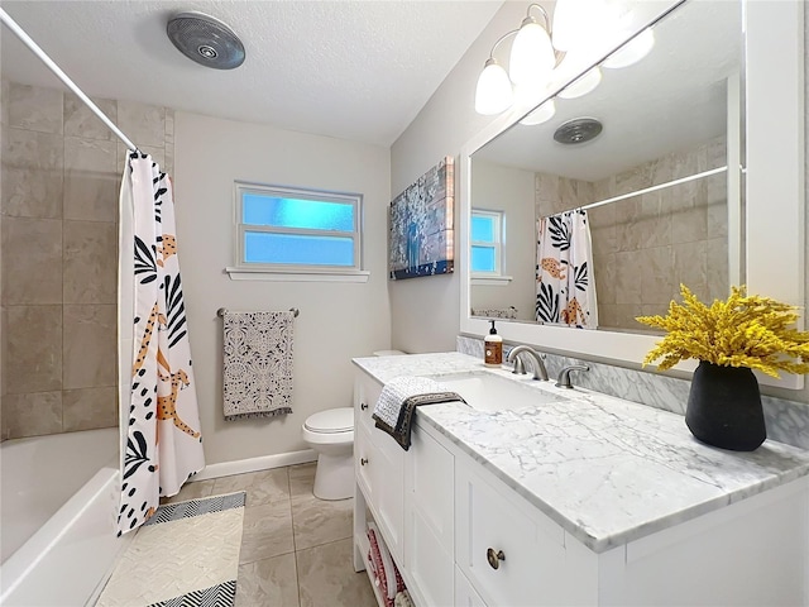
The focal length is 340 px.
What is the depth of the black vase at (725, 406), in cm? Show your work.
Edge pixels: (726, 366), (726, 450)
True size ≈ 14.4 cm
Size in the image = 450 - 366 = 84 px
Depth = focal length * true size / size in the image = 340 * 14.4 / 84 = 58.3 cm
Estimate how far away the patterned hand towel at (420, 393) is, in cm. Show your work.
Edge pixels: (380, 429), (440, 382)
True size ≈ 19.8 cm
Size in the image = sqrt((440 - 380)^2 + (429 - 382)^2) = 76 px
Depth = focal length * true size / size in the image = 340 * 19.8 / 76 = 88.6 cm
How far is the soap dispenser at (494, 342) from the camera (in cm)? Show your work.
Edge pixels: (493, 320), (493, 366)
True size ≈ 18.1 cm
Size in the image = 366 - 320 = 46 px
Depth = focal length * true size / size in the image = 340 * 18.1 / 46 = 133.8 cm
